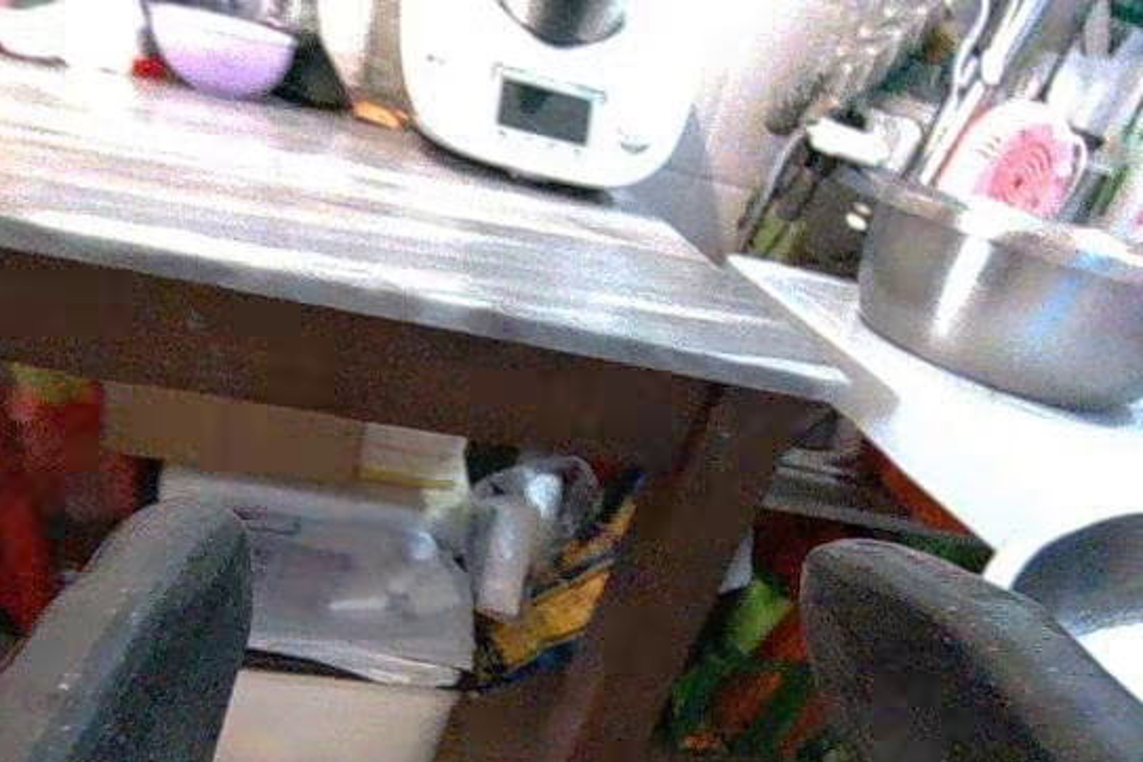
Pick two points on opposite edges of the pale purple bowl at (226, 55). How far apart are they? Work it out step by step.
Actual size: about 12.4 cm
Edge pixels: (155, 38), (288, 71)
Size in pixels = sqrt((288 - 155)^2 + (71 - 38)^2) = 137 px
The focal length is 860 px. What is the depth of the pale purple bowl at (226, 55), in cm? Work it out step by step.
Depth = focal length * actual size / size in pixels = 860 * 12.4 / 137 = 77.8 cm
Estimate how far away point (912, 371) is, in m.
0.58
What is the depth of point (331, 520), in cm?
101.8
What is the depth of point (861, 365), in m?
0.58
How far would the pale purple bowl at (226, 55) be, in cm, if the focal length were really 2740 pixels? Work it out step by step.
Depth = focal length * actual size / size in pixels = 2740 * 12.4 / 137 = 248.0 cm
